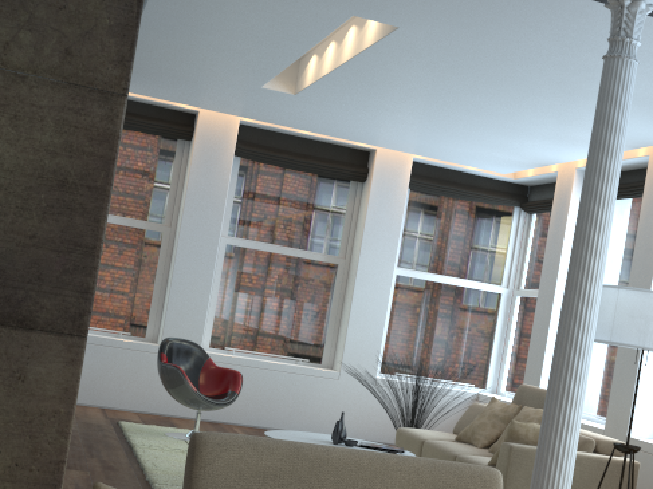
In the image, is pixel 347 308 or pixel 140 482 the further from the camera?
pixel 347 308

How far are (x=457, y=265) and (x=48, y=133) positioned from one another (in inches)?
329

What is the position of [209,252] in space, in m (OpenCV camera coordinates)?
(-1.14, 0.09, 11.92)

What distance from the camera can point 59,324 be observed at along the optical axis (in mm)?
4968

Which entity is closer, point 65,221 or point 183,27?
point 65,221

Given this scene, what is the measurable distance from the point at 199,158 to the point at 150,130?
0.56 metres

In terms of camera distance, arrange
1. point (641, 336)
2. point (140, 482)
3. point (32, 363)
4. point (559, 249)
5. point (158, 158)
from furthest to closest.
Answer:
1. point (158, 158)
2. point (559, 249)
3. point (140, 482)
4. point (641, 336)
5. point (32, 363)

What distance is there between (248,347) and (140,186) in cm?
194

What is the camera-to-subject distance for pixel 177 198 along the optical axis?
40.0 ft

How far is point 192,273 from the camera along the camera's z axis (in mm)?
11878

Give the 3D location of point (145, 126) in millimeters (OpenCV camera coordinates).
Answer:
(-1751, -1142, 12007)

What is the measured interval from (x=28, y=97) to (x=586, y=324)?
2517 mm

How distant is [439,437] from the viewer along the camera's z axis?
31.9 ft

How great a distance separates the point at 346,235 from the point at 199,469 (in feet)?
32.5

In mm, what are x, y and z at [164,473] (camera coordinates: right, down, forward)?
(-1083, 1539, 8049)

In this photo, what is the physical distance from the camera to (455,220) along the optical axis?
12.9 metres

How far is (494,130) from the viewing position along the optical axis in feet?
32.7

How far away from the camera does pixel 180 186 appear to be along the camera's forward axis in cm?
1220

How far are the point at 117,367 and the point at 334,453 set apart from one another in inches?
359

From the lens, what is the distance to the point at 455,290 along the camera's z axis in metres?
12.8

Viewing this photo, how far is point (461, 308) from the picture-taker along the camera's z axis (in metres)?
12.9

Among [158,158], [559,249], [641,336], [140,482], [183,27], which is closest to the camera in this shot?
[641,336]

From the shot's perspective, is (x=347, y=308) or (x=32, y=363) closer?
(x=32, y=363)
